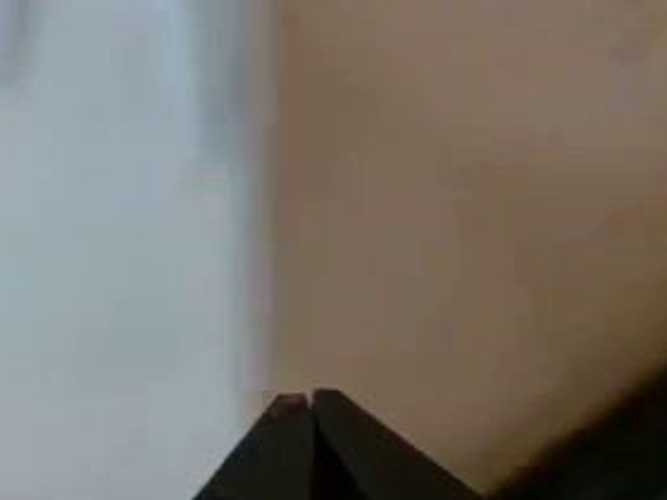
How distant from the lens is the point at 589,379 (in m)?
0.206

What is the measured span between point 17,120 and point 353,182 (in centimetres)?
8.1

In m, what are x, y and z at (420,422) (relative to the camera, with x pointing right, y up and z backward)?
(0.022, -0.046, -0.208)

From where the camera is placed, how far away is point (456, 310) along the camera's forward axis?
198mm

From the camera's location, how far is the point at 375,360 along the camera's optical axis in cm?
20.1

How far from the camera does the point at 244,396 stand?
0.203m

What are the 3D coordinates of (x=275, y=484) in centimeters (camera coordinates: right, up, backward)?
(-0.6, -2.3, -7.4)

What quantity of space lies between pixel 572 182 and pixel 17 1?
13.3cm

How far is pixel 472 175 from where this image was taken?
187 millimetres

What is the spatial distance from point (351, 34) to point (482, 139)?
3.9cm

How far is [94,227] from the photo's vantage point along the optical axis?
7.33 inches

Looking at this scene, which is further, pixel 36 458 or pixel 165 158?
pixel 36 458

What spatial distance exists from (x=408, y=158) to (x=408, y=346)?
4.9cm

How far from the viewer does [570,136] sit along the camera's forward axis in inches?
7.32

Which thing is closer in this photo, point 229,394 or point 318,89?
point 318,89

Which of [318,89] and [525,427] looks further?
[525,427]

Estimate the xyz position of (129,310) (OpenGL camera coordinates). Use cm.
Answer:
(-5.3, -1.6, -19.3)

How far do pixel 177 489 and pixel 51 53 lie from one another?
0.399ft

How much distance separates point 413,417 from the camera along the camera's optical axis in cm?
20.7

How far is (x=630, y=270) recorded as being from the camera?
7.76 inches

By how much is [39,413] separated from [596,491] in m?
0.151
